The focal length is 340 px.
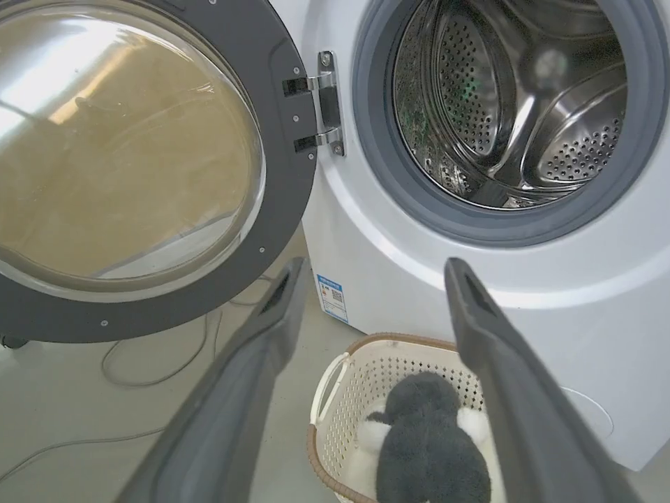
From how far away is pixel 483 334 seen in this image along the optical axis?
8.0cm

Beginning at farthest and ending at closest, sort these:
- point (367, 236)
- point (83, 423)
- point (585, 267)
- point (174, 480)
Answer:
point (83, 423) > point (367, 236) > point (585, 267) > point (174, 480)

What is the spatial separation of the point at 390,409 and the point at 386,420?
1.8 centimetres

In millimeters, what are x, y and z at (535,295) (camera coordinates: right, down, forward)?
(255, 57, 410)

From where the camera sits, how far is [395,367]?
22.34 inches

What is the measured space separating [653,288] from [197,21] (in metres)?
0.53

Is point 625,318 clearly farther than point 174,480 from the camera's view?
Yes

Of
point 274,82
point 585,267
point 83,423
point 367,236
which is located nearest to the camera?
point 585,267

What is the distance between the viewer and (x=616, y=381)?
38.0cm

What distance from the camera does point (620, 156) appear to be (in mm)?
285

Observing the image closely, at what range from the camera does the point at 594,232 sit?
0.33m

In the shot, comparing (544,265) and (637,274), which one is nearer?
(637,274)

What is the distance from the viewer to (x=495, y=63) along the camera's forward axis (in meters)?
0.64

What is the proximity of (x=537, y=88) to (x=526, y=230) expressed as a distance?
0.40 metres

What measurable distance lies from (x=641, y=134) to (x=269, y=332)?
1.170ft

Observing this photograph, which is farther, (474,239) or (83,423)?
(83,423)

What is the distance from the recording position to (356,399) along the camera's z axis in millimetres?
558

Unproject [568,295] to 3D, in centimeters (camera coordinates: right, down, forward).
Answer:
(27.7, 5.3, 37.8)

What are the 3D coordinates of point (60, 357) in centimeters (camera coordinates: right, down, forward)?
(-63.1, 24.4, 83.3)

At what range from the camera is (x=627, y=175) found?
287 millimetres

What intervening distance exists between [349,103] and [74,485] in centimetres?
73.9

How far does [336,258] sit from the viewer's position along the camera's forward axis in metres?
0.64

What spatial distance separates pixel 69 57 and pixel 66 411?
69.1cm
